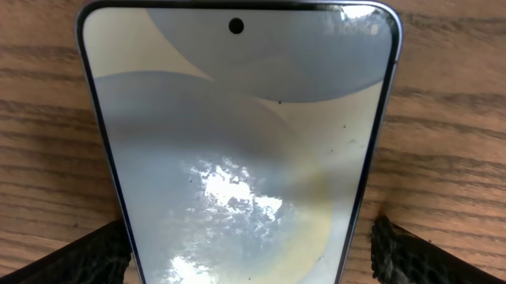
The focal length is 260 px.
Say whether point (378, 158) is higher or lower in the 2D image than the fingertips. Point (378, 158) is higher in the 2D image.
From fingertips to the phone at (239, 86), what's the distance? From the fingertips, the distance to the phone comes to 0.055 metres.
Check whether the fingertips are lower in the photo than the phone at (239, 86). Yes.
